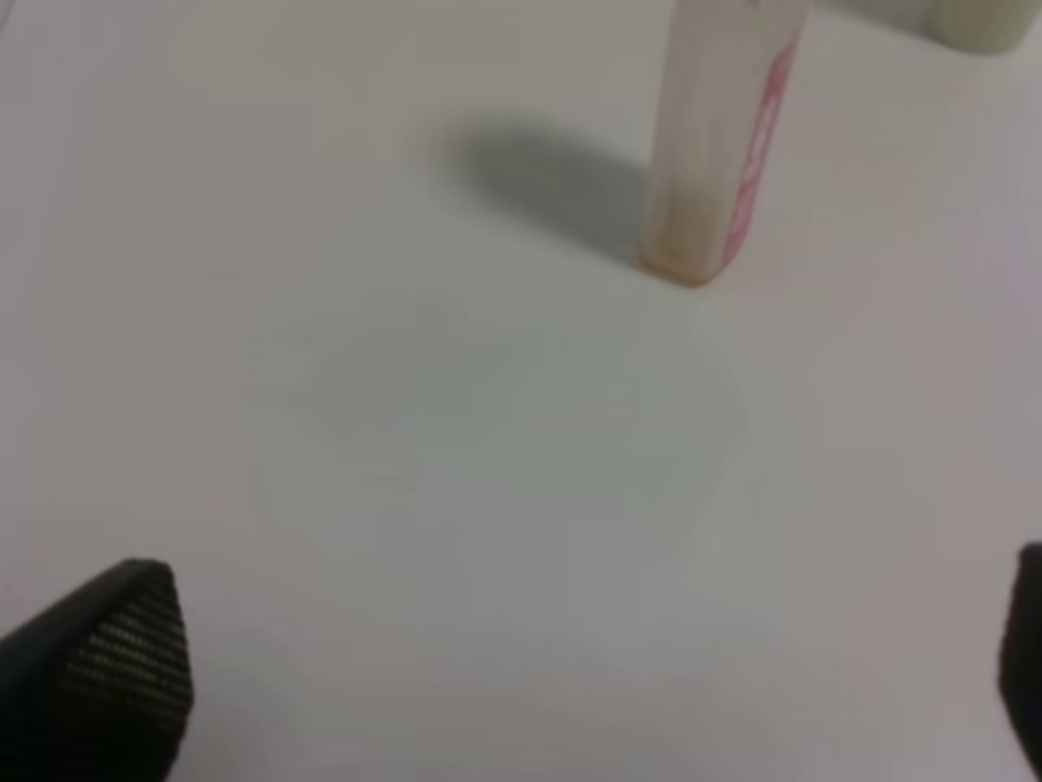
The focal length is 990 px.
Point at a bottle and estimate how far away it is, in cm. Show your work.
Pixel: (717, 147)
Endpoints: (656, 117), (769, 149)
Apparent span = sqrt((769 - 656)^2 + (149 - 117)^2) = 117 px
Physical span ≈ 4.2 cm
Distance from the camera = focal length * physical span / apparent span = 990 * 4.2 / 117 = 35.5 cm
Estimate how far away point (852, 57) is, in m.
0.48
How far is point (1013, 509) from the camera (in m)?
0.32
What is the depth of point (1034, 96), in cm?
45.6
